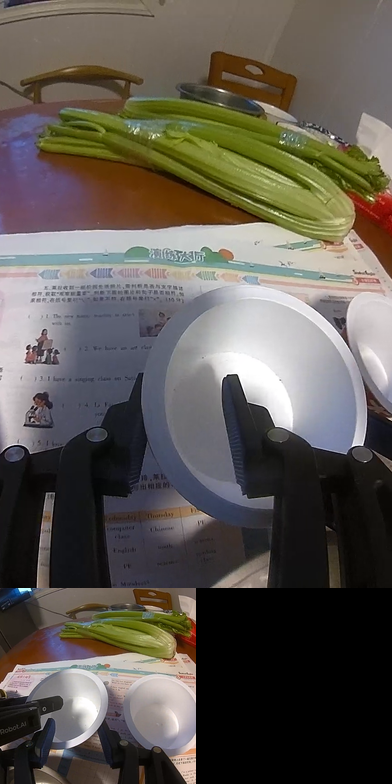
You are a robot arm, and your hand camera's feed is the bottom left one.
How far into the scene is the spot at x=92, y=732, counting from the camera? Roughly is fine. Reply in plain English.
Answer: Measured from the camera, the spot at x=92, y=732 is 99 mm away.
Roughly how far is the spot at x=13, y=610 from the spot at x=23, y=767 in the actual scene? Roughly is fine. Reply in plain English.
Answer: distance from the spot at x=13, y=610 to the spot at x=23, y=767 is roughly 1276 mm
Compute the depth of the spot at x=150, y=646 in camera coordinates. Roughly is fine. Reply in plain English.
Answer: The estimated depth of the spot at x=150, y=646 from the camera is 237 mm.
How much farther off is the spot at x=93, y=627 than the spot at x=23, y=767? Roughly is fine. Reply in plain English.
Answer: The range offset of the spot at x=93, y=627 beyond the spot at x=23, y=767 is 261 mm.
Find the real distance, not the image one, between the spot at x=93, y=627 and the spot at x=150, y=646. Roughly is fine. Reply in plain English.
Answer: The distance separating the spot at x=93, y=627 and the spot at x=150, y=646 is roughly 166 mm.
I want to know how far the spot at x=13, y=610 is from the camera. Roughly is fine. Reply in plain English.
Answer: The camera is separated from the spot at x=13, y=610 by 719 mm.
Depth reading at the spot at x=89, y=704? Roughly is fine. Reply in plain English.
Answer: The spot at x=89, y=704 is at a depth of 161 mm.
